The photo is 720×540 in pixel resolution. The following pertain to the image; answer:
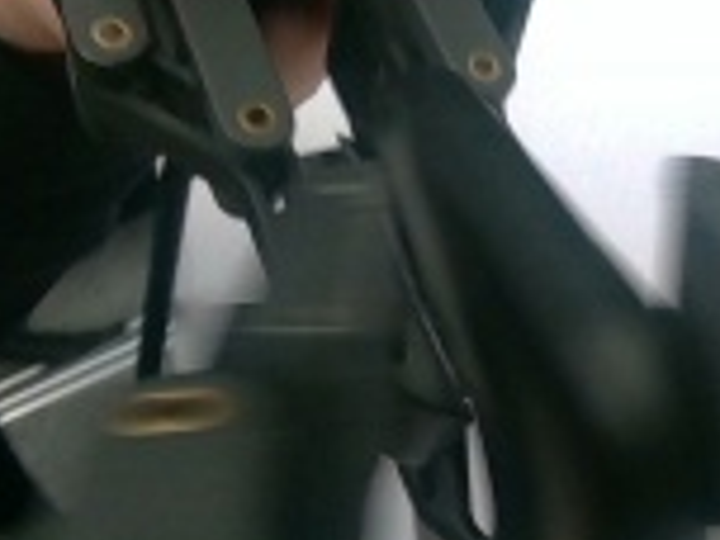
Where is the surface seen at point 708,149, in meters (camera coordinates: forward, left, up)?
(0.355, -0.124, 0.043)

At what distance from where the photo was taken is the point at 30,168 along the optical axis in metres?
0.272

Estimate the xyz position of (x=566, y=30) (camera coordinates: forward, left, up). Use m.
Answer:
(0.437, -0.090, 0.103)

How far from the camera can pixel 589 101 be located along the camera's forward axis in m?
0.398

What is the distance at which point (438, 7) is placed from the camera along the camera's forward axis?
157 mm

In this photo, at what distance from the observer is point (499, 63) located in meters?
0.154

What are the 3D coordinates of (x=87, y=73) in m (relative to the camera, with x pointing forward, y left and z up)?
(0.138, 0.035, 0.026)

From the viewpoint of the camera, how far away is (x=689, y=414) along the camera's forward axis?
79 millimetres

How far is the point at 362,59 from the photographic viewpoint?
180mm

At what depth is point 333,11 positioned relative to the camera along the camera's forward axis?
0.184m

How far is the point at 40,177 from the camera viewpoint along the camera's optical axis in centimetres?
27.5

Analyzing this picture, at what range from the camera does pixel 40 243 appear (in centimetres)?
29.4
